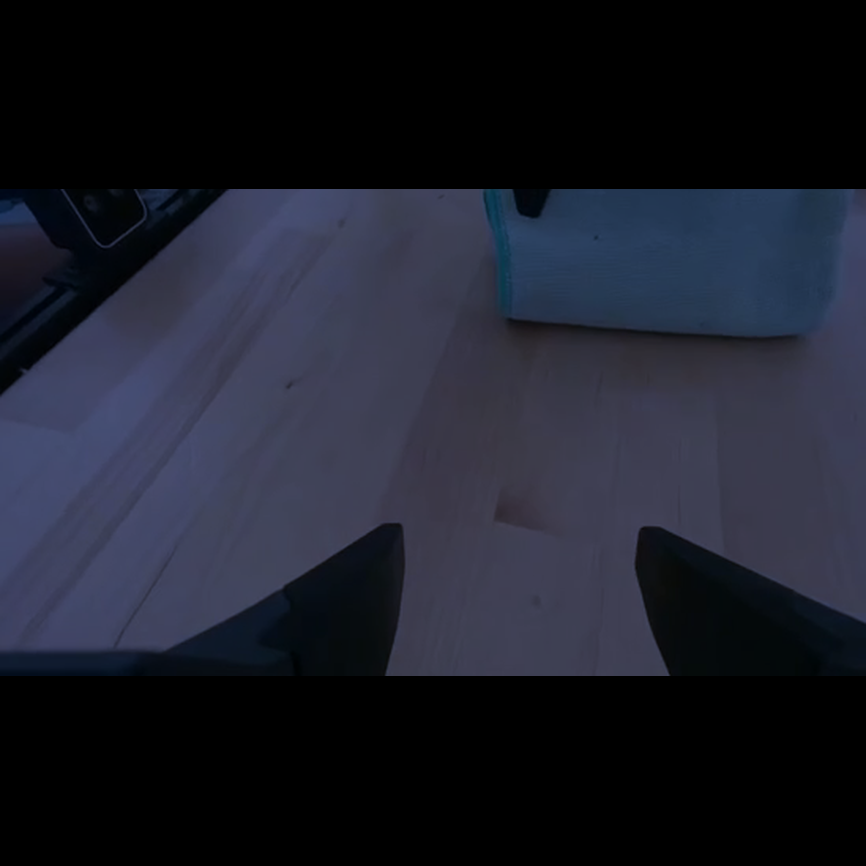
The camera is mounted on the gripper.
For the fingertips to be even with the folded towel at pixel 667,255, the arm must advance 7.2 inches.
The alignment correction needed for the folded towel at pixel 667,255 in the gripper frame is 3.3 inches to the right and 2.6 inches up.
